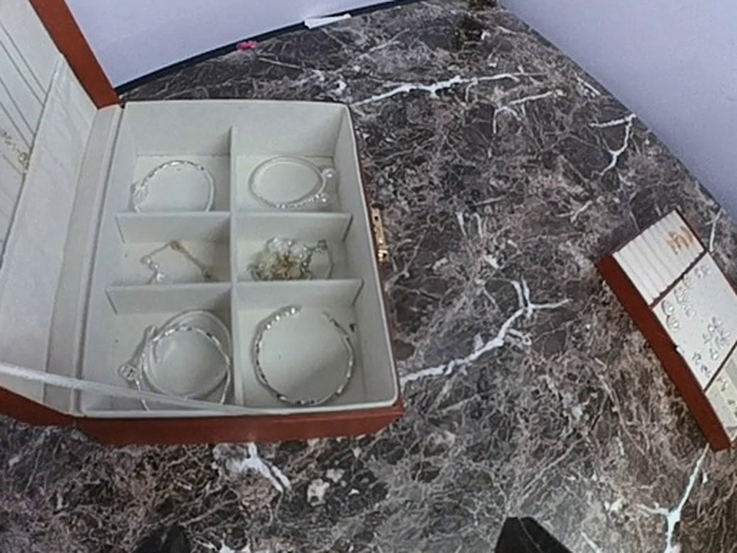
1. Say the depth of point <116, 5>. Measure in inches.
13.7
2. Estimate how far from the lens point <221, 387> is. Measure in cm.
28.6
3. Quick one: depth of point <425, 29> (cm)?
55.3
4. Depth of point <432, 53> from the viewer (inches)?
20.7
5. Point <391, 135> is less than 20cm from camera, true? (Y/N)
N
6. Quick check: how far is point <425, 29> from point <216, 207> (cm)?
37.3
